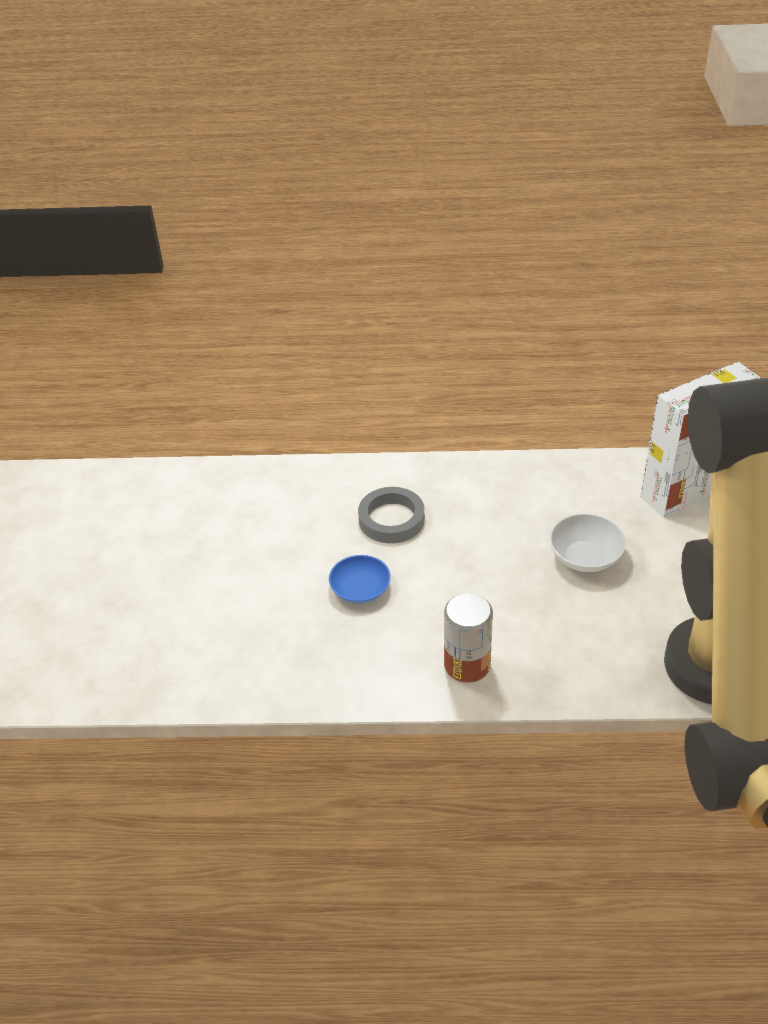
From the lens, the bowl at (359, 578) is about 1.69 meters away.
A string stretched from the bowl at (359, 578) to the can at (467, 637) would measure 0.27 meters.
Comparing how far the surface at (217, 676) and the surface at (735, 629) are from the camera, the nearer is the surface at (735, 629).
